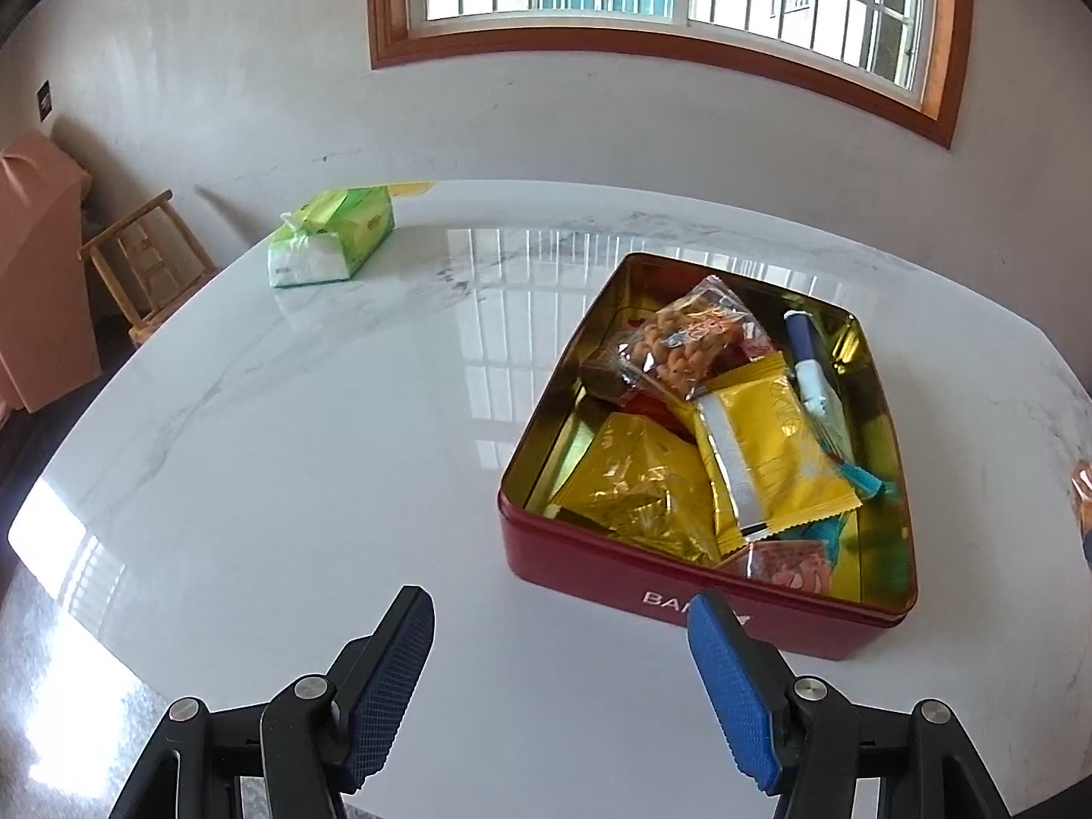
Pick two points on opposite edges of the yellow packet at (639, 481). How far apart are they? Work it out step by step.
True size ≈ 7.0 cm
Opposite edges: (585, 452), (712, 521)
Apparent size = √((712 - 585)² + (521 - 452)²) = 145 px
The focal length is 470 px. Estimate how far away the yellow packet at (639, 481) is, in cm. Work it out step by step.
Distance from the camera = focal length × true size / apparent size = 470 × 7.0 / 145 = 22.7 cm
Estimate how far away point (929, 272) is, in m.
0.503
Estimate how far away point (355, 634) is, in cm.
18.3
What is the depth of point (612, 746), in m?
0.158
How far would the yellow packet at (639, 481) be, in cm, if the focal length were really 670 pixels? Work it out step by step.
Distance from the camera = focal length × true size / apparent size = 670 × 7.0 / 145 = 32.3 cm
